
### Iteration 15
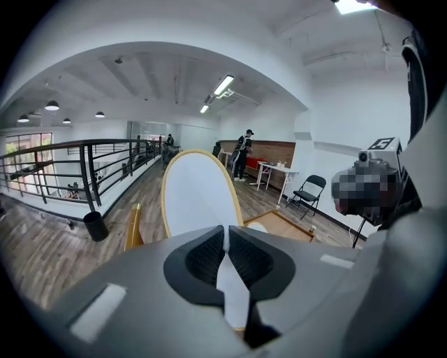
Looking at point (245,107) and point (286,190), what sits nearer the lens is point (286,190).
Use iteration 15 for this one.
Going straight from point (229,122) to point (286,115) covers 10.8 feet.

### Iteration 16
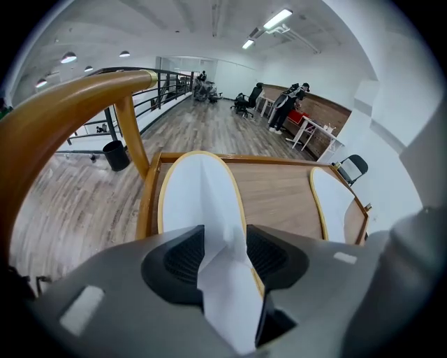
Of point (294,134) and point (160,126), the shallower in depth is point (160,126).
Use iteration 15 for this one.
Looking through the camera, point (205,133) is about 19.1 feet away.
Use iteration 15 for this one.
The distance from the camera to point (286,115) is 7.9 feet.
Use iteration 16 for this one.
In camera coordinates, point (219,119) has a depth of 7.8 feet.
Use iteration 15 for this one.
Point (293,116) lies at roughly 7.4 feet from the camera.
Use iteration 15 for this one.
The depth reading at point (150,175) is 8.6 feet.
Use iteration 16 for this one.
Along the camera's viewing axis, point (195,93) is 11.5 feet out.
